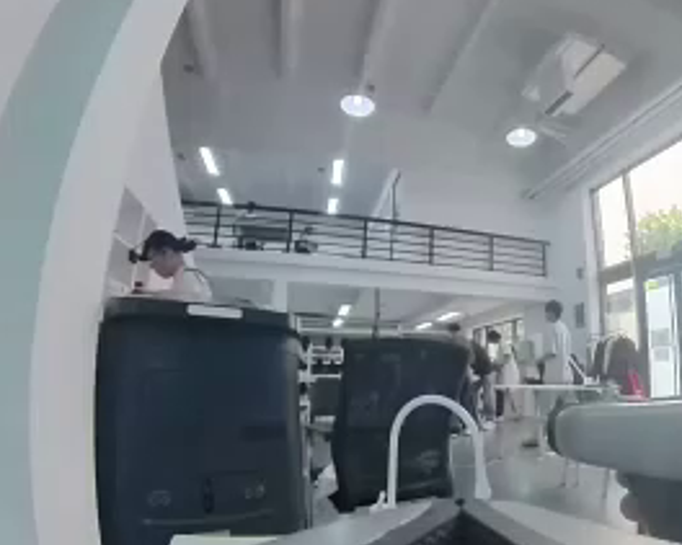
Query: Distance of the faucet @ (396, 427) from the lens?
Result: Roughly 0.741 metres
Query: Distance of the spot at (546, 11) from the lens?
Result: Roughly 3.888 metres
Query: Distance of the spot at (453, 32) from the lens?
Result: Roughly 4.759 metres
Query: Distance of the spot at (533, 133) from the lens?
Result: Roughly 5.559 metres
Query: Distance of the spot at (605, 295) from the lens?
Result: Roughly 5.133 metres
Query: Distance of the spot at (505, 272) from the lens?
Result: Roughly 6.347 metres
